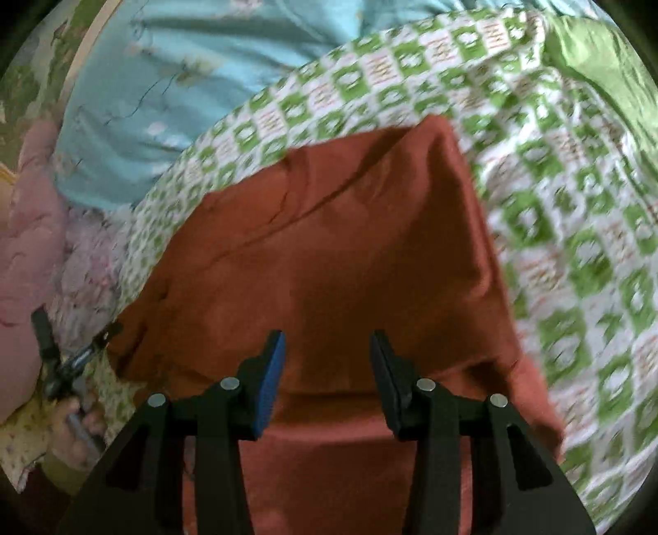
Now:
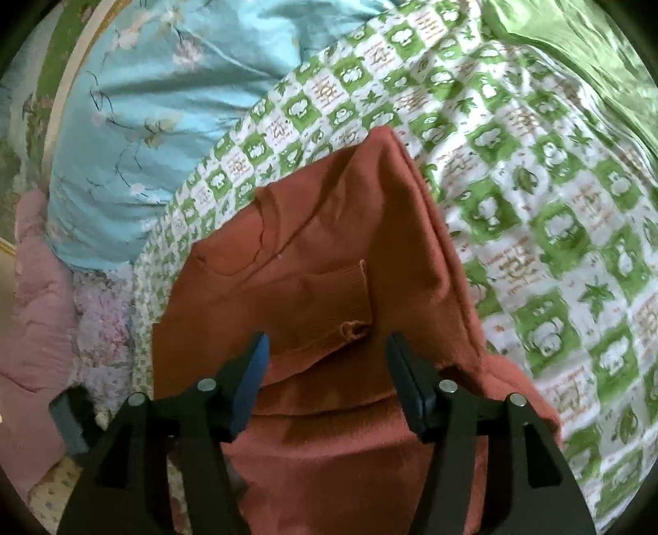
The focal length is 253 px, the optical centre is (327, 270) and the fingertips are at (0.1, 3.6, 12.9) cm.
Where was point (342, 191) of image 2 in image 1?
[385, 170]
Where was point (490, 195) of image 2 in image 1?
[531, 207]
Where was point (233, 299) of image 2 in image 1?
[242, 258]
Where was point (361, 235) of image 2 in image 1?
[399, 216]
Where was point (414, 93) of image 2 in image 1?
[470, 93]
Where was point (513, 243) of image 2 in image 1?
[546, 256]
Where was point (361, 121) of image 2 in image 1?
[413, 106]
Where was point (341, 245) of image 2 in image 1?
[375, 223]
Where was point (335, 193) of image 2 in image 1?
[376, 170]
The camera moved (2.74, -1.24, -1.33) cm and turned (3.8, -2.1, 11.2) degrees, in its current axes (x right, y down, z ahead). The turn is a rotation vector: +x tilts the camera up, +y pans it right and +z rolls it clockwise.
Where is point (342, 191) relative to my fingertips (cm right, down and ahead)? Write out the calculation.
Same point in image 1: (385, 170)
Lens distortion: too large to triangulate
Estimated depth ≈ 21.8 cm
Right of the camera ≈ 1.3 cm
Down from the camera ≈ -7.0 cm
Offset = (right, down, depth) - fingertips = (1.3, -7.0, 21.8) - (0.1, 3.6, 12.9) = (1.2, -10.6, 8.9) cm
Between the fingers? no
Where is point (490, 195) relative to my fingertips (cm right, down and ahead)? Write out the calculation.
Same point in image 1: (531, 207)
Lens distortion: too large to triangulate
Estimated depth ≈ 14.7 cm
Right of the camera ≈ 11.6 cm
Down from the camera ≈ -5.3 cm
Offset = (right, down, depth) - fingertips = (11.6, -5.3, 14.7) - (0.1, 3.6, 12.9) = (11.5, -8.9, 1.8) cm
Between the fingers? no
